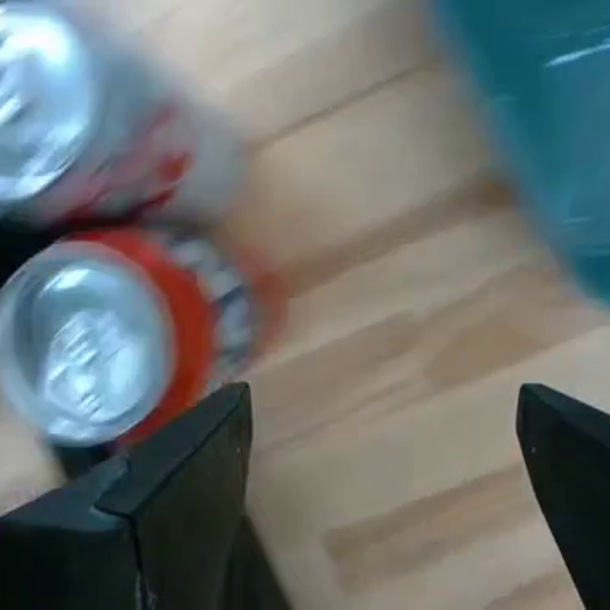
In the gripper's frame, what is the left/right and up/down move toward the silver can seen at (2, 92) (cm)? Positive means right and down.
(-9.4, -6.0)

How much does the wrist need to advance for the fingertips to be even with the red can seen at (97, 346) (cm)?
4.2

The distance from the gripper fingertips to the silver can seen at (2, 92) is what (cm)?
12.2

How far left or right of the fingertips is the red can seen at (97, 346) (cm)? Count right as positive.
-7.6

